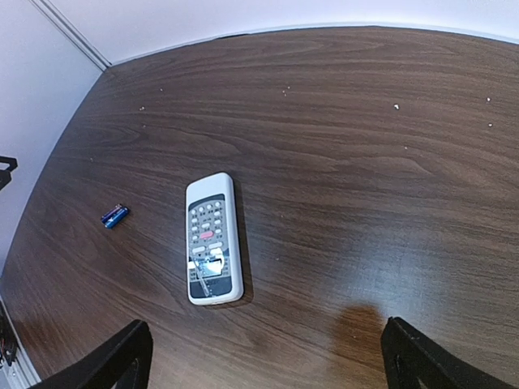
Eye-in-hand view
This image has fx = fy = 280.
How far forward along the gripper's pointing direction does the blue battery @ <119, 215> sit relative to the gripper's fingertips? 0.235 meters.
Do we move right or left to line up with the white remote control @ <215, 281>? Left.
How far in front of the tool tip does the white remote control sit along the approach axis, ignoring sideways offset? 0.122 meters.
Please report the left/right offset of the blue battery @ <119, 215> from the gripper. 0.198 meters left.
